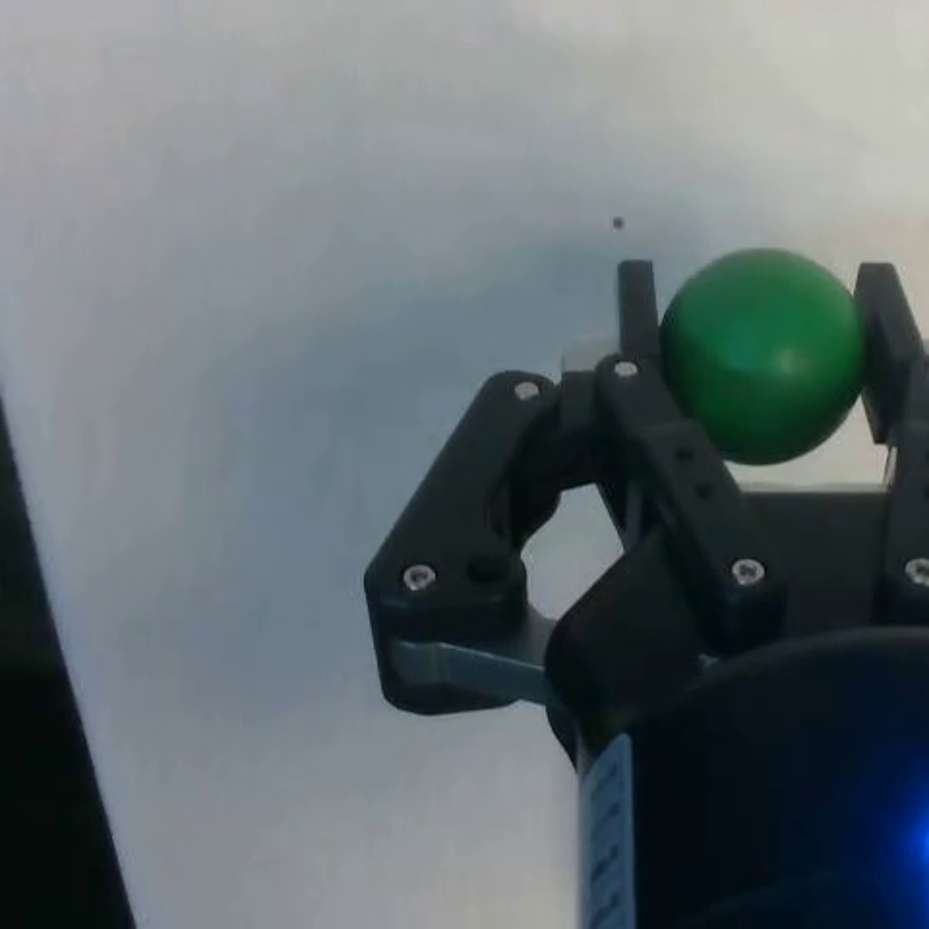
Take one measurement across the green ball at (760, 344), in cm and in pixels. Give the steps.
True size ≈ 3.6 cm
Opposite edges: (697, 275), (835, 426)
Size in pixels = sqrt((835 - 697)^2 + (426 - 275)^2) = 205 px
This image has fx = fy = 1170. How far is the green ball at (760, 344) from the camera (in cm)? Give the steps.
Distance = focal length * true size / size in pixels = 1170 * 3.6 / 205 = 20.5 cm
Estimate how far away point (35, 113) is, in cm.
29.3
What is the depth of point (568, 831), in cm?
44.5
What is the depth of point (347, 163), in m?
0.299
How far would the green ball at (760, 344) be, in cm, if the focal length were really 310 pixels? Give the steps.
Distance = focal length * true size / size in pixels = 310 * 3.6 / 205 = 5.4 cm
